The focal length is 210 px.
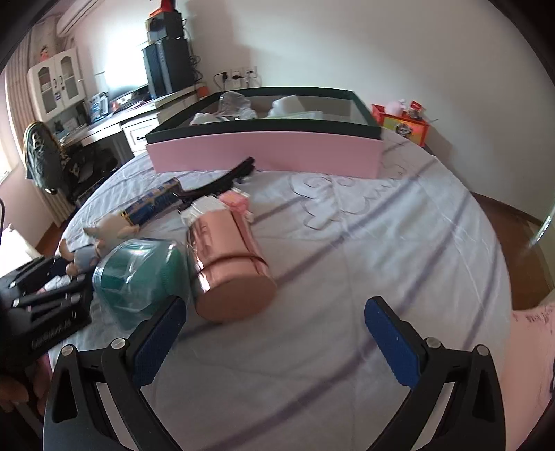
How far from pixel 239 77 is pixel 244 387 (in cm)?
149.3

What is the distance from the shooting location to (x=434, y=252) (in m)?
0.135

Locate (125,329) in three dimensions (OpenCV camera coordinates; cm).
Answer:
(-9.0, 5.6, 9.8)

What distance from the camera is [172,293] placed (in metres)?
0.103

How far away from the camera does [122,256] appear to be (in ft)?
0.328

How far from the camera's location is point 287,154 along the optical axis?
0.210 metres

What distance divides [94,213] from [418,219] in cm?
37.0

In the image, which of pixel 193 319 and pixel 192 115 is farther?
pixel 192 115

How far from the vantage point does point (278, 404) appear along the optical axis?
8.3cm

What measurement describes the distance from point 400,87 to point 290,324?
1488mm

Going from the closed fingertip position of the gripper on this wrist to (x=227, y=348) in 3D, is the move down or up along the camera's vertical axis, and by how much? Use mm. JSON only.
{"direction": "down", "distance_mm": 25}

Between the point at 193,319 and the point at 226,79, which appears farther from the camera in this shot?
the point at 226,79

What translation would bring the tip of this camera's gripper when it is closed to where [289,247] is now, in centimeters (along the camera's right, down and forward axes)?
(1.1, -3.0, 2.4)

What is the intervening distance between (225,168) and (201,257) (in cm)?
16.0

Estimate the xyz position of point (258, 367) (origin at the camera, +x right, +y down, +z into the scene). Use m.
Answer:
(-0.008, 0.069, 0.098)

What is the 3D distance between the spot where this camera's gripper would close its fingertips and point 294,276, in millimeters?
18

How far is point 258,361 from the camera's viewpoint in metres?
0.100

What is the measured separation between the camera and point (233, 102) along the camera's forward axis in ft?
0.819

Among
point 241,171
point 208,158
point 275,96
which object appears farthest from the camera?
point 275,96

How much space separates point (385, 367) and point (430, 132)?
5.307 feet

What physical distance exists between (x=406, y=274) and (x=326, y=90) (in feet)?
1.205

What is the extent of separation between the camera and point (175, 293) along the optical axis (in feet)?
0.345

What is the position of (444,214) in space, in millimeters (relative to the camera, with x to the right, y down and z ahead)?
(170, -22, 161)

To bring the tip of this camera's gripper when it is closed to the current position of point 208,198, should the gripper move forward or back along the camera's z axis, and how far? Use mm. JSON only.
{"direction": "forward", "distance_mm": 34}

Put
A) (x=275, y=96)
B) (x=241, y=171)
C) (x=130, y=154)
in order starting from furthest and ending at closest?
1. (x=130, y=154)
2. (x=275, y=96)
3. (x=241, y=171)

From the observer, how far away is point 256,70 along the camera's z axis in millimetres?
1045
